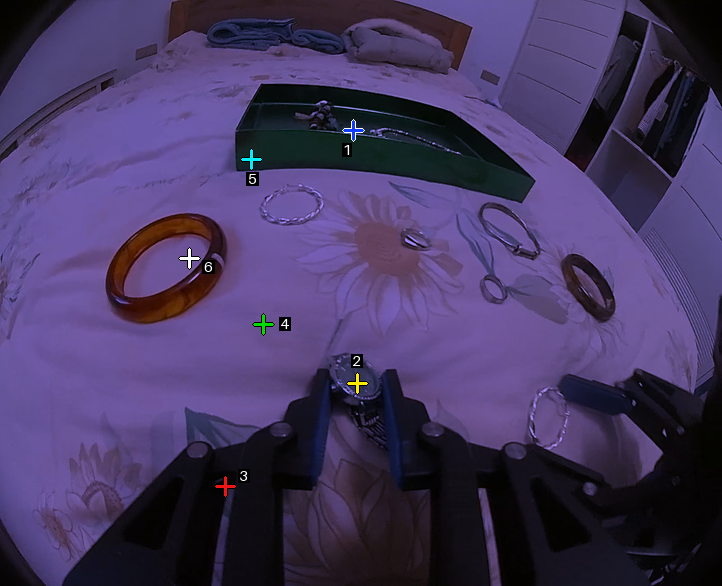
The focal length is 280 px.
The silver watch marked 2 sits 107 mm from the camera.
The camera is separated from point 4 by 118 mm.
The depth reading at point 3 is 64 mm.
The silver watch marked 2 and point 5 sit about 176 mm from each other.
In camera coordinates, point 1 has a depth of 275 mm.
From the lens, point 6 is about 130 mm away.
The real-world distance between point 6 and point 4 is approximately 62 mm.
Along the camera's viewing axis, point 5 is 177 mm out.
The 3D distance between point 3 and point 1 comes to 334 mm.
